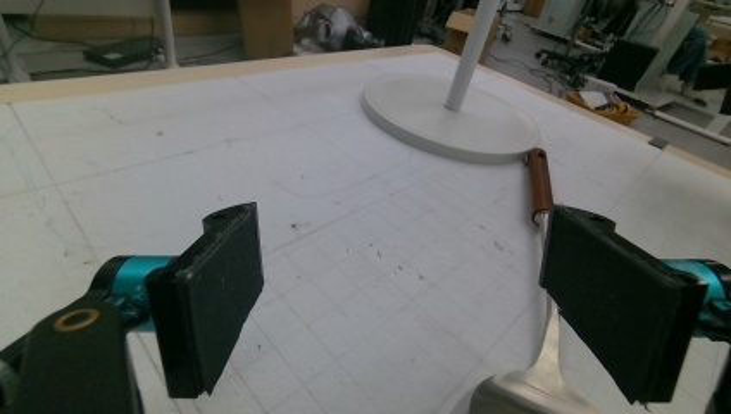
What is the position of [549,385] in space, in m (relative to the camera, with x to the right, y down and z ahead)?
(0.094, 0.091, 0.188)

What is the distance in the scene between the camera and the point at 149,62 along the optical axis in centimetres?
188.3

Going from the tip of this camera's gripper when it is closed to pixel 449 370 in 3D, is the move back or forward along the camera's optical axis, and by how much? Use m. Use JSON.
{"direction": "forward", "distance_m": 0.073}

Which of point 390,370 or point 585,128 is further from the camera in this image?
point 585,128

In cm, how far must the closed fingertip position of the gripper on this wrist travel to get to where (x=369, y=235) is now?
14.3

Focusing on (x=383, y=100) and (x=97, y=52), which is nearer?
(x=383, y=100)

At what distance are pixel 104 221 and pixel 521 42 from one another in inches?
182.61

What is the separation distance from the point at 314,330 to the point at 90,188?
177mm

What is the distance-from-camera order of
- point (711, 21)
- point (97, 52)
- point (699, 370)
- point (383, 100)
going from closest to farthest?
point (699, 370) → point (383, 100) → point (97, 52) → point (711, 21)

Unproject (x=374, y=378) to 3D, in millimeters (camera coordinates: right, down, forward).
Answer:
(5, 81, 175)

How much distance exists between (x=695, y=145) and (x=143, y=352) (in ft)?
11.103

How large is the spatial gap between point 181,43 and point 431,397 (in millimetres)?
2601

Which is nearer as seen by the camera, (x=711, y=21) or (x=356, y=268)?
(x=356, y=268)

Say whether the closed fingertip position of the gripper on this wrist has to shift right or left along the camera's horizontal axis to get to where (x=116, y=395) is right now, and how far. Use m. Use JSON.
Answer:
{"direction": "left", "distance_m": 0.040}

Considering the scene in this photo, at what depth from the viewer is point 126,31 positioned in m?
2.002

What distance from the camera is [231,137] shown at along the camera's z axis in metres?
0.324

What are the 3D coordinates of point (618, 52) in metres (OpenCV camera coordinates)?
(2.111, -1.272, 3.073)

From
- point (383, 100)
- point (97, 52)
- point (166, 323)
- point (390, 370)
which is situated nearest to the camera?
point (166, 323)

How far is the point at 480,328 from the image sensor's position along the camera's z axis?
0.209 m

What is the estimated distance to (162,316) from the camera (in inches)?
2.52

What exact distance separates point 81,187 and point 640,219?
44.8cm

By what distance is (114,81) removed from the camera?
36.9 cm

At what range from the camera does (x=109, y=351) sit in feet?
0.169

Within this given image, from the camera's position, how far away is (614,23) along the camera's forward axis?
3.498 meters

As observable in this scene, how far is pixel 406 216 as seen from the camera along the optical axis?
278 mm

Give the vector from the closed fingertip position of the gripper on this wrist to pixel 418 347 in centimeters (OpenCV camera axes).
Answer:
(1.7, 6.7, 8.0)

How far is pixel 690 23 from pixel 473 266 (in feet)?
14.204
